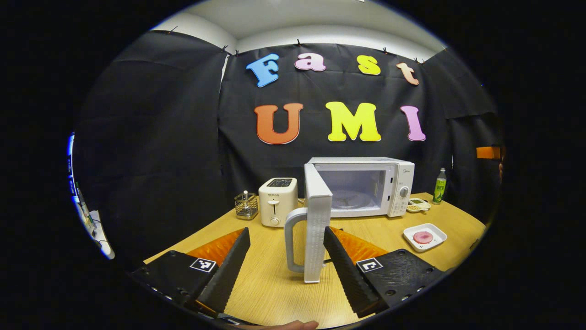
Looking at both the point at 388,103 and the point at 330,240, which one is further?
the point at 388,103

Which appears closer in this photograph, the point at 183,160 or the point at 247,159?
the point at 183,160

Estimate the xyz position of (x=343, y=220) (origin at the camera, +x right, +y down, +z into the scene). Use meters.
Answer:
(0.195, 0.223, 0.489)

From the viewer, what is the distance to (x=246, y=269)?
25.6 centimetres

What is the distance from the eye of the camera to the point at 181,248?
0.279 meters

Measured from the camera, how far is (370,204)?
19.59 inches

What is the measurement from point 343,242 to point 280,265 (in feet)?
0.885

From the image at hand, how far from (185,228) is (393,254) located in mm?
947

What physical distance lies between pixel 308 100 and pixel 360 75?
0.451 metres

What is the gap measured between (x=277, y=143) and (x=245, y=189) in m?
0.391

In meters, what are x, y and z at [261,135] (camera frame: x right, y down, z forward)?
(-0.183, -0.222, 0.876)

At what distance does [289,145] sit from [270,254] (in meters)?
0.675

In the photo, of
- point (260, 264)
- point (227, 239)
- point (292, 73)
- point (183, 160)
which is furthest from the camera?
point (292, 73)

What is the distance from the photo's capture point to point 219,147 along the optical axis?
2.901 feet

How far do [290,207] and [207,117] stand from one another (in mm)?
787

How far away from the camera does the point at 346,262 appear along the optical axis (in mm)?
75

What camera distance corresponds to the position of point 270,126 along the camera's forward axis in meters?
0.864

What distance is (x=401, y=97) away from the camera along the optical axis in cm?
70.0

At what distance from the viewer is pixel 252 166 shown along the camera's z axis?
88.3cm

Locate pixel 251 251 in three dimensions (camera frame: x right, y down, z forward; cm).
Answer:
(-10.8, 26.3, 33.2)

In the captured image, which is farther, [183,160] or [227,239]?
[183,160]

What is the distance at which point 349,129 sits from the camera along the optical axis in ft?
2.622

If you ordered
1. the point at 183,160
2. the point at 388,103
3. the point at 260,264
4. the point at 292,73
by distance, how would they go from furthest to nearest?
the point at 292,73, the point at 388,103, the point at 183,160, the point at 260,264
